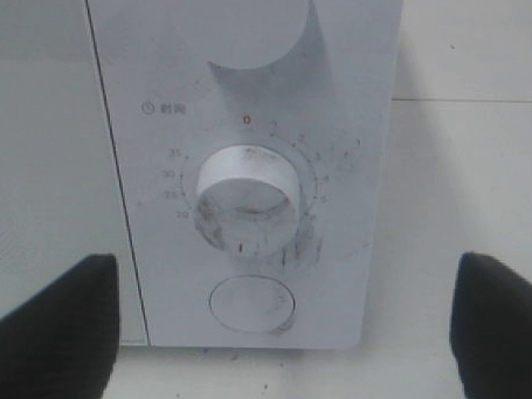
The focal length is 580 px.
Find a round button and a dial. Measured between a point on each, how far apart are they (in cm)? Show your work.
Round button: at (247, 303), depth ≈ 24.4 cm
Dial: at (239, 1), depth ≈ 15.3 cm
Gap in the image plane ≈ 10.4 cm
Depth gap = 24.4 − 15.3 = 9.1 cm
Total distance = √(gap in the image plane² + depth gap²) = √(10.4² + 9.1²) = 13.8 cm
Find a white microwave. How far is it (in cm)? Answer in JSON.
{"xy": [153, 69], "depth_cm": 18.3}
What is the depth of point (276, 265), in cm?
23.1
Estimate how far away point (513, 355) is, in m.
0.095
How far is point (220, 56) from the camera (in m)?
0.163
